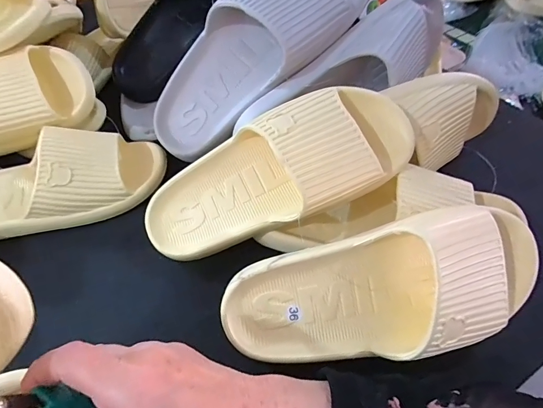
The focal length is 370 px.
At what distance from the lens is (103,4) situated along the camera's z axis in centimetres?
50.3

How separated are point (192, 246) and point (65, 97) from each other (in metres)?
0.24

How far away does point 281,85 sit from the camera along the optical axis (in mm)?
377

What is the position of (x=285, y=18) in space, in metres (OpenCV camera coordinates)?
(0.013, -0.167, 0.336)

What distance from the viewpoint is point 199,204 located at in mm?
350

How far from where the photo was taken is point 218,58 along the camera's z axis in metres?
0.40

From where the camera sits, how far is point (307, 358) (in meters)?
0.28

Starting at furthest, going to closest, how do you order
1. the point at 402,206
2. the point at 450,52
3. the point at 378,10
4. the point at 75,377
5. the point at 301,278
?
the point at 450,52
the point at 378,10
the point at 402,206
the point at 301,278
the point at 75,377

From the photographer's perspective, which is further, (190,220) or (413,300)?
(190,220)

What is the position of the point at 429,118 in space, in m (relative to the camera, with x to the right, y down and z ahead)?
(0.148, -0.080, 0.351)

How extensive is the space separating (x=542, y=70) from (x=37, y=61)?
0.88 metres

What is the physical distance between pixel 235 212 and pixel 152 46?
0.31 metres

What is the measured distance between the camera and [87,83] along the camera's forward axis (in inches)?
15.78

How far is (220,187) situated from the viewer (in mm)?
348

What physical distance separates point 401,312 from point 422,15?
11.75 inches

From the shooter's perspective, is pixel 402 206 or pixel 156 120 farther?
pixel 156 120

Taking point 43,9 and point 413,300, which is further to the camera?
point 43,9

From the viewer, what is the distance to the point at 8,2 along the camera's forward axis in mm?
411

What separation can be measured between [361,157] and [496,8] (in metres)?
0.89

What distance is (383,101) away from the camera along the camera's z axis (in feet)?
1.08

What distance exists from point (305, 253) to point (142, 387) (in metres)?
0.15

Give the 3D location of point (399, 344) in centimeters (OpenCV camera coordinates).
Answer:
(9.8, 10.7, 28.6)

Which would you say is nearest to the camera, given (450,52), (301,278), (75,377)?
(75,377)
